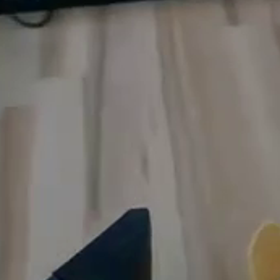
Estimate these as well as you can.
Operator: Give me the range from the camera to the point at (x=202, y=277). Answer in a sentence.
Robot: The estimated depth of the point at (x=202, y=277) from the camera is 34.9 cm.
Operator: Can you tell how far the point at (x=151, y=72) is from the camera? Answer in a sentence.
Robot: Looking through the camera, the point at (x=151, y=72) is about 47.3 cm away.
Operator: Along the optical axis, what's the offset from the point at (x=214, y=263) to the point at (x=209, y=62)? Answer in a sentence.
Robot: The point at (x=209, y=62) is farther from the camera than the point at (x=214, y=263) by 11.9 cm.
